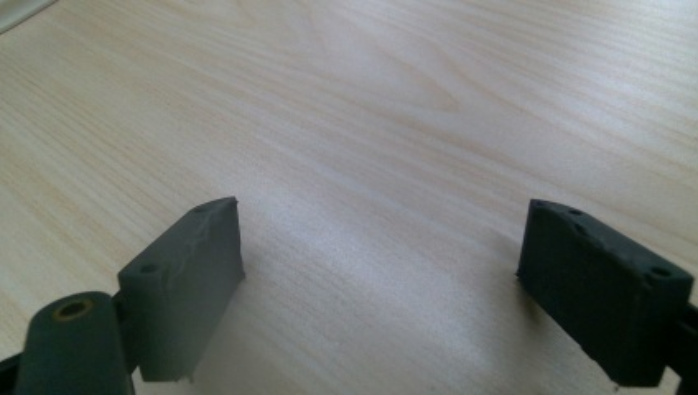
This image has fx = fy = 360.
The range from the camera to point (506, 199) is 131 mm.
The range from the camera to point (670, 320) is 62 mm.
As far as I can tell, point (451, 325) is 109 mm from the camera.
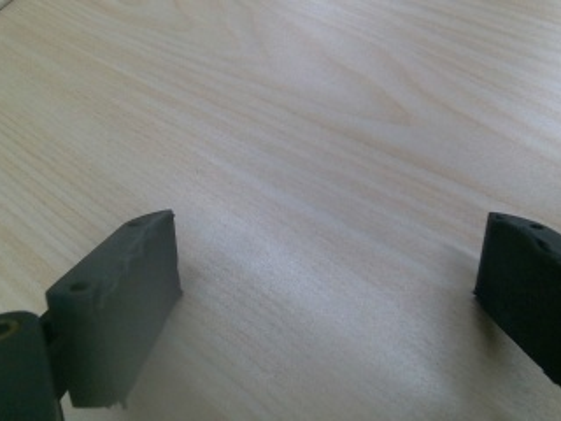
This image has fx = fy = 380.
The range from the camera to point (388, 95) is 156 mm.
The range from the camera to point (468, 213) is 129 mm.
As far as I can tell, point (97, 18) is 185 mm from the camera.
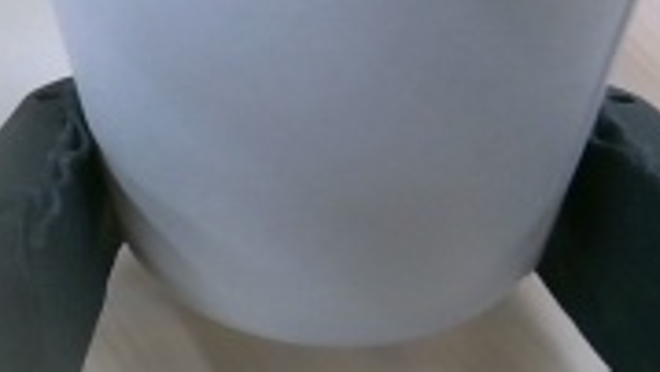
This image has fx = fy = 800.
The range from the camera to point (200, 152) is 67 mm.
The range from the camera to point (352, 296) is 78 mm.
As far as I can tell, point (171, 211) is 75 mm from the camera.
